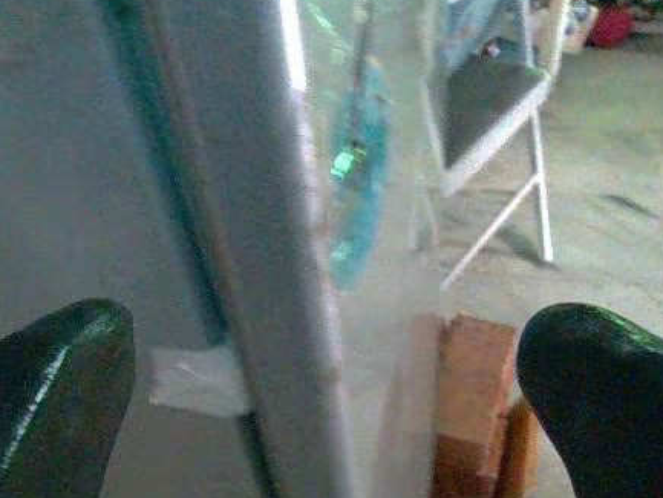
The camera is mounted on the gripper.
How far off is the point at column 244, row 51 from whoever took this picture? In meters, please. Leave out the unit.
0.139

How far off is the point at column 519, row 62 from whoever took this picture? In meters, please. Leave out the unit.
1.078

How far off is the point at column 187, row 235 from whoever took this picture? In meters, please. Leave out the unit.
0.178

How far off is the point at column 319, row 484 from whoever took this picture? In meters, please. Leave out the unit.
0.253

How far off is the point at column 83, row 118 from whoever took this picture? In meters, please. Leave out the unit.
0.155

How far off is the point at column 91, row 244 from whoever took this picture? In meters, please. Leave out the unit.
0.186

